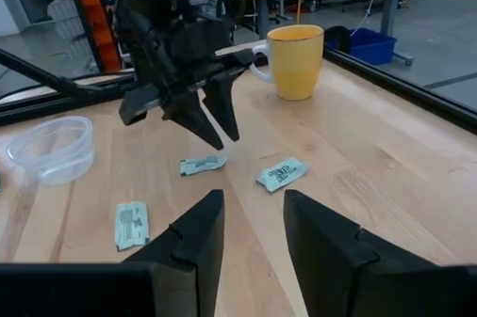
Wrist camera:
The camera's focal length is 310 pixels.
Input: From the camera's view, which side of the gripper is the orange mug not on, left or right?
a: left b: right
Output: a
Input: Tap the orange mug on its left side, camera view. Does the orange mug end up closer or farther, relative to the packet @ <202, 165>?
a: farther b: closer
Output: a
